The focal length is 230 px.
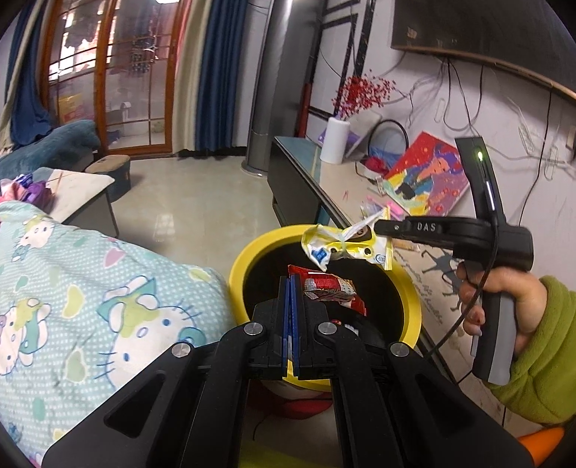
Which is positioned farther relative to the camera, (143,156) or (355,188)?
(143,156)

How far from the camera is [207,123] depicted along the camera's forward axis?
5.411 feet

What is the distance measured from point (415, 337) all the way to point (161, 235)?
114.6 cm

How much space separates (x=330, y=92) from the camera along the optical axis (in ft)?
4.35

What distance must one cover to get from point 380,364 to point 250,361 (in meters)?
0.04

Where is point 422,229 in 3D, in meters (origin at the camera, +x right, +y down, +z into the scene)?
(0.115, -0.003, 0.173)

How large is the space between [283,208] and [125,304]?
96.5cm

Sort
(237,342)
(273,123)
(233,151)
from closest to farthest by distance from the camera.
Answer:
(237,342)
(273,123)
(233,151)

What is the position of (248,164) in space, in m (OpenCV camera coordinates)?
(-0.315, -0.563, 1.770)

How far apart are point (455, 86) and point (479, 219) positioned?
775 millimetres

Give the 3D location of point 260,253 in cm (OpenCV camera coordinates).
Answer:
(-4.0, 2.9, 33.7)

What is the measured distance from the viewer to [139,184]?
1401mm

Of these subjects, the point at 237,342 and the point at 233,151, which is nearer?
the point at 237,342

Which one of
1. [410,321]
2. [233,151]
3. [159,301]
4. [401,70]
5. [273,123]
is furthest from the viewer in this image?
[233,151]

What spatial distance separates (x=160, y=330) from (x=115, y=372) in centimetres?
5.5

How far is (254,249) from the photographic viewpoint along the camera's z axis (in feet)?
1.09

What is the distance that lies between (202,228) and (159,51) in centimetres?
180.3

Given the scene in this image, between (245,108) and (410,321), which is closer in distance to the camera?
(410,321)

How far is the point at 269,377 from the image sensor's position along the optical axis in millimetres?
66

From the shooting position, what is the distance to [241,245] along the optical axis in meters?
1.10

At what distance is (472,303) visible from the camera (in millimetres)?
138

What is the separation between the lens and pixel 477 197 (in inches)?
5.37

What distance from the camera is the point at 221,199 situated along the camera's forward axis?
1405mm
